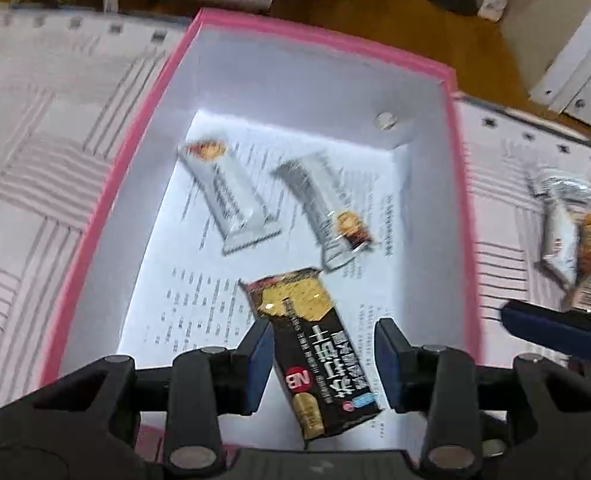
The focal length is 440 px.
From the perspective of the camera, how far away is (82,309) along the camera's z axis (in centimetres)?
20.2

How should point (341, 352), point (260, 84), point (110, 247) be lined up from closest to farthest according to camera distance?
point (110, 247) < point (341, 352) < point (260, 84)

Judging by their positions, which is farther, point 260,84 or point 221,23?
point 260,84

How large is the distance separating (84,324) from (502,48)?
1.65 meters

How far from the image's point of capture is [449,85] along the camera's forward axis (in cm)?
31.2

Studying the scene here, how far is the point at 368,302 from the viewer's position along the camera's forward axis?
332mm

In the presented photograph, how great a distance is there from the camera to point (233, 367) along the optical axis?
109mm

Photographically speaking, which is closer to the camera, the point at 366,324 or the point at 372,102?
the point at 366,324

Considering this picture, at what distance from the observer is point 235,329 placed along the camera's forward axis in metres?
0.30

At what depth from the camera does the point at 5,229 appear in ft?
0.97

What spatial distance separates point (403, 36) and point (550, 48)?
0.49 meters

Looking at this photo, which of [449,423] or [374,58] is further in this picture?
[374,58]

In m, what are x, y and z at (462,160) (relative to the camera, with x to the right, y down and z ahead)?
(0.113, -0.054, 0.281)

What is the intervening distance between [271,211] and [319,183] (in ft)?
0.15

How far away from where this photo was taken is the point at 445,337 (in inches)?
9.86

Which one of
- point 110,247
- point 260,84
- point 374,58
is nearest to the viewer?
point 110,247

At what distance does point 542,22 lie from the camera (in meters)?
1.18

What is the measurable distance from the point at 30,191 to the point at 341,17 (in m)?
1.21

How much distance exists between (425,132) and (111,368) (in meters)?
0.32

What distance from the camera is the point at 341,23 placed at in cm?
124.4

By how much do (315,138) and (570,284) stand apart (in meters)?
0.28

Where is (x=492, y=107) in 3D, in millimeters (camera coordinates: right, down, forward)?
(245, -166, 492)

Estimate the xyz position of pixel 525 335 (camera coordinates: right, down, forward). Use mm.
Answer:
(98, 42, 168)
